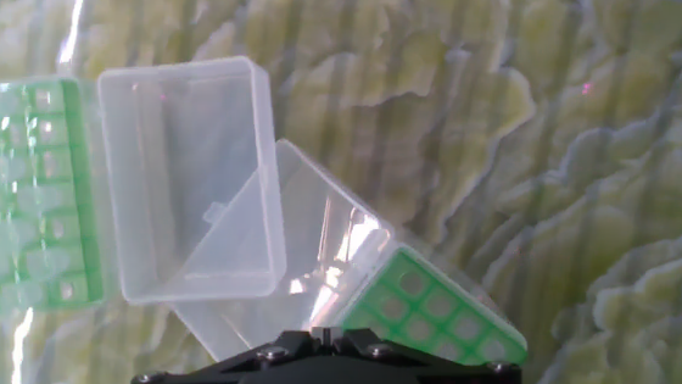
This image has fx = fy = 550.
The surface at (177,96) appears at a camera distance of 16.6 inches.
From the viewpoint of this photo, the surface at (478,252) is 16.6 inches away.
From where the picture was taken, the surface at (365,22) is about 16.1 inches away.
